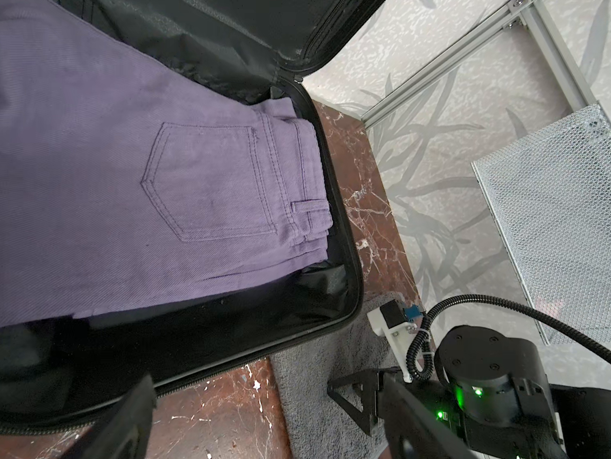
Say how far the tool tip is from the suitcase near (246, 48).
36.8 centimetres.
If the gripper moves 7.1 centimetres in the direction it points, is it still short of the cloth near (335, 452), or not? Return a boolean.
True
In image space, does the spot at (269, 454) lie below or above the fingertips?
Below.
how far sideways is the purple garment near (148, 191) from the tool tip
Left 10.7 centimetres.
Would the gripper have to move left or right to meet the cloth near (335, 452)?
Right.
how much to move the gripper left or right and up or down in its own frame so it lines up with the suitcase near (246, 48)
Left 2.2 centimetres, then up 13.7 centimetres.
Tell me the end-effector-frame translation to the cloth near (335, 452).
Right 9.4 centimetres, then down 31.7 centimetres, then forward 15.0 centimetres.
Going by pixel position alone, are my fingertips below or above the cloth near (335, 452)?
Above.
